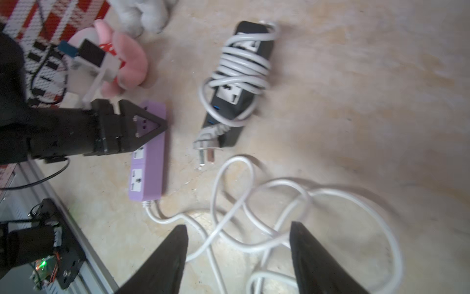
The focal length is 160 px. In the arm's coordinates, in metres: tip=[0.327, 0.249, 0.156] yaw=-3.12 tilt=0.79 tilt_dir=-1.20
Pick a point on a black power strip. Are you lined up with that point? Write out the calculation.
Black power strip: at (230, 110)
Going straight down, the gripper lands at: (272, 212)
Gap right in the image ≈ -0.043 m
Gap up in the image ≈ 0.126 m
Image right, in the arm's axes = (cos(yaw), sin(yaw)) = (cos(-3.12), sin(-3.12)) = (-1.000, -0.022)
Image up, in the arm's axes = (-sin(yaw), cos(yaw)) = (0.022, -1.000)
Move = gap right · image right + gap up · image up = -0.043 · (-1.000, -0.022) + 0.126 · (0.022, -1.000) = (0.046, -0.125) m
New position = tip + move = (0.327, 0.249) + (0.046, -0.125) = (0.373, 0.124) m
Distance to move = √(0.046² + (-0.125)²) = 0.133 m
Lined up (within 0.02 m)? 0.133 ≥ 0.02, so no
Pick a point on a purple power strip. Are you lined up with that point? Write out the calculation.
Purple power strip: at (146, 181)
Going straight down, the gripper lands at: (272, 212)
Gap right in the image ≈ -0.196 m
Gap up in the image ≈ 0.040 m
Image right, in the arm's axes = (cos(yaw), sin(yaw)) = (cos(-3.12), sin(-3.12)) = (-1.000, -0.022)
Image up, in the arm's axes = (-sin(yaw), cos(yaw)) = (0.022, -1.000)
Move = gap right · image right + gap up · image up = -0.196 · (-1.000, -0.022) + 0.040 · (0.022, -1.000) = (0.197, -0.036) m
New position = tip + move = (0.327, 0.249) + (0.197, -0.036) = (0.524, 0.213) m
Distance to move = √(0.197² + (-0.036)²) = 0.200 m
Lined up (within 0.02 m)? 0.200 ≥ 0.02, so no
